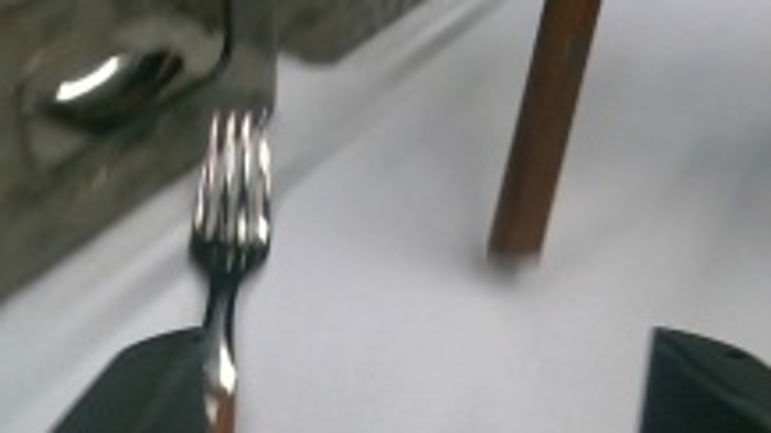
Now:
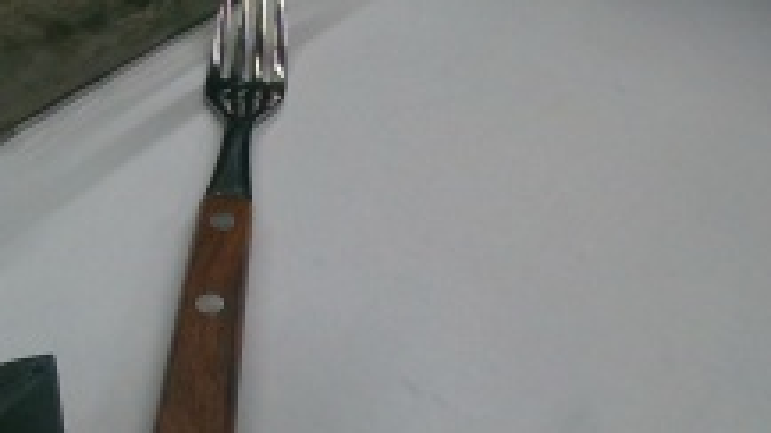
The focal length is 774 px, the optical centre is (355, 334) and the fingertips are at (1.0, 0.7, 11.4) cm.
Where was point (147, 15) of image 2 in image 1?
[134, 171]
